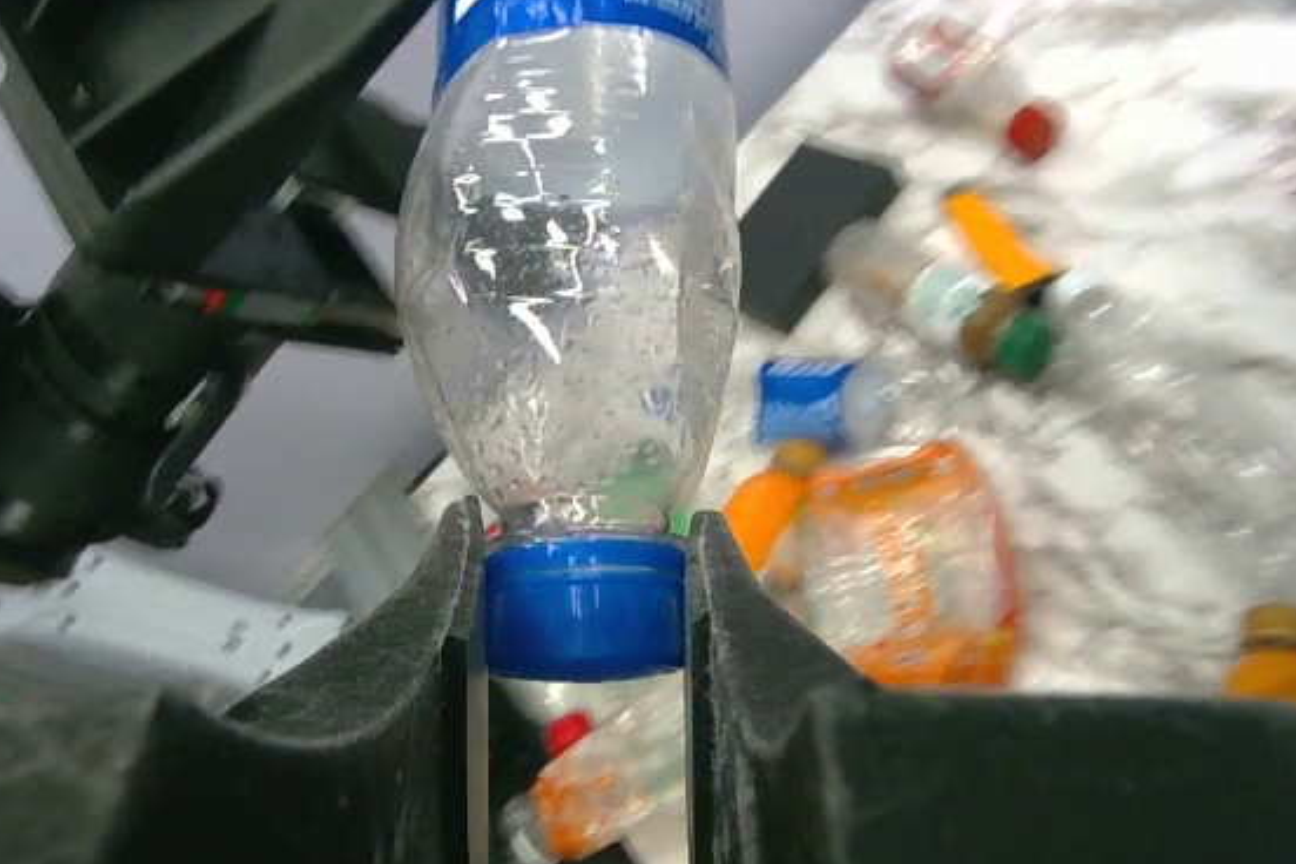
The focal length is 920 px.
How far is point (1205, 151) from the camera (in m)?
0.600
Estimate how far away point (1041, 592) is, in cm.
52.0
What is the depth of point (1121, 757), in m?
0.033
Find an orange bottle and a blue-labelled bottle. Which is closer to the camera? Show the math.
Orange bottle: at (766, 501), depth ≈ 58.1 cm
Blue-labelled bottle: at (569, 231), depth ≈ 13.4 cm
Depths: 13.4 < 58.1
Answer: blue-labelled bottle
